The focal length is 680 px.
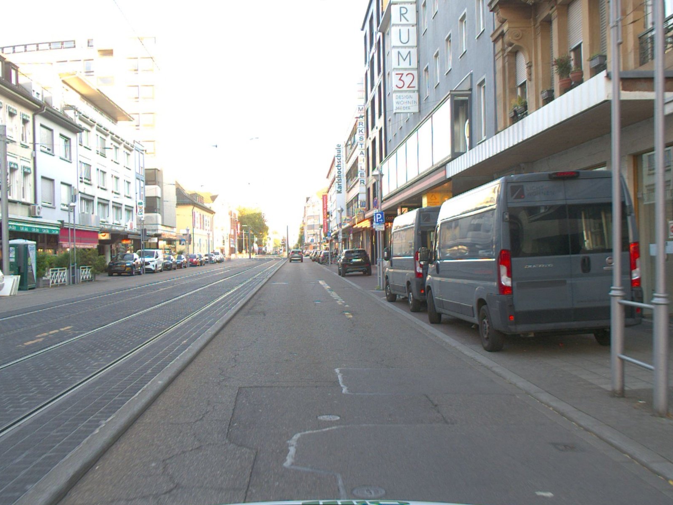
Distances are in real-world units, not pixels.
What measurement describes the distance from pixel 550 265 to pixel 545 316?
670 mm

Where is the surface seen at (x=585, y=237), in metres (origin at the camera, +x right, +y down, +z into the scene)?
(3.47, -0.21, 9.55)

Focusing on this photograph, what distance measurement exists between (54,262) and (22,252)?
15.8 feet

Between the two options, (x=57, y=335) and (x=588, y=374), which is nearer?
(x=588, y=374)

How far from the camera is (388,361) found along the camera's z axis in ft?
31.0

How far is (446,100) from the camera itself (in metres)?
26.1

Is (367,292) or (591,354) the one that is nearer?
(591,354)

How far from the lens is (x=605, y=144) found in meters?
14.7

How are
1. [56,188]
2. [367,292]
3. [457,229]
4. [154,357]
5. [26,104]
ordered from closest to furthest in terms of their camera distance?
[154,357], [457,229], [367,292], [26,104], [56,188]

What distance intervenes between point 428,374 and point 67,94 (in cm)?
5186

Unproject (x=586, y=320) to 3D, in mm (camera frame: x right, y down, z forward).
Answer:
(3454, 890, 9489)

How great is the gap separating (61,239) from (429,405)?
4431cm

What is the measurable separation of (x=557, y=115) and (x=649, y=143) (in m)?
1.78

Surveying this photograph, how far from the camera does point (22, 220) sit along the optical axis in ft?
119

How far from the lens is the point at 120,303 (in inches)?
774

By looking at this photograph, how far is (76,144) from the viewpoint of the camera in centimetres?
5027

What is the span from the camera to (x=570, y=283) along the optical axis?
9517mm

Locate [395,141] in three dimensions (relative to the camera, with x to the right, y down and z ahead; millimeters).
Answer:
(3876, -6952, 44553)

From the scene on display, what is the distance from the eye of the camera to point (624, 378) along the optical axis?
6.99 m

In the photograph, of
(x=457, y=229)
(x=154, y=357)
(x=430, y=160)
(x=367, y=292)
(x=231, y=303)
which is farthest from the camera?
(x=430, y=160)

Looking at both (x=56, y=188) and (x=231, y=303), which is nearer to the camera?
(x=231, y=303)

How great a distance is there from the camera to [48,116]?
4435cm

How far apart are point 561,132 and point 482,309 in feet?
16.8
